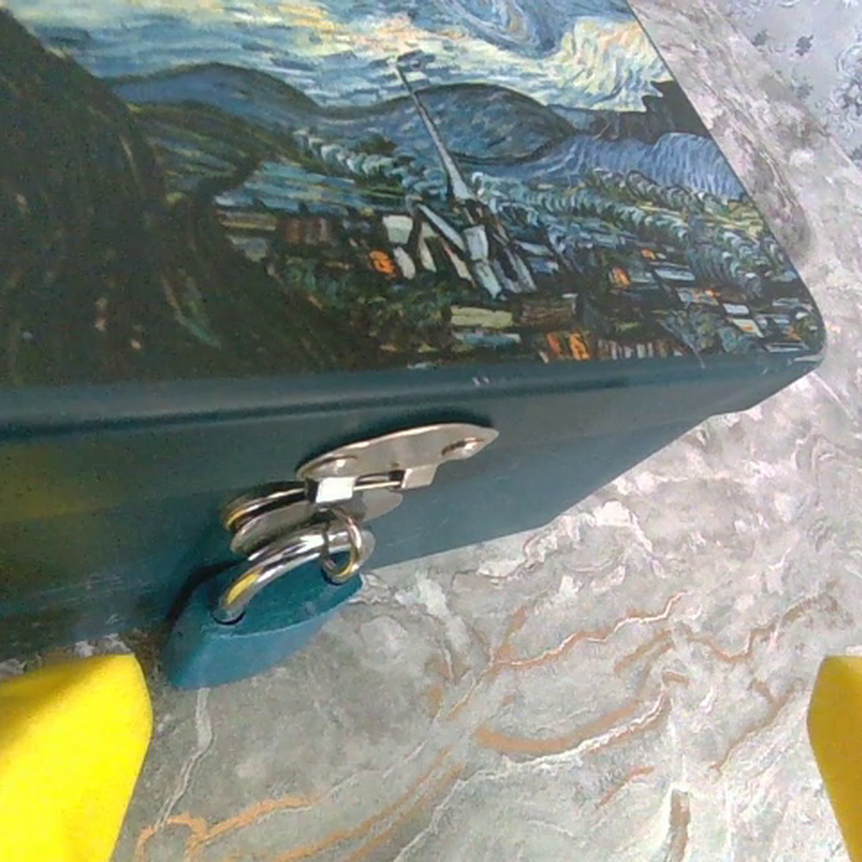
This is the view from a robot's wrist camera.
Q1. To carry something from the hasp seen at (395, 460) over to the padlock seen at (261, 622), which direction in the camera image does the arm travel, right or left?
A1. left

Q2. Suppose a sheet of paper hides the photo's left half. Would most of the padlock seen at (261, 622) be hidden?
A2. yes

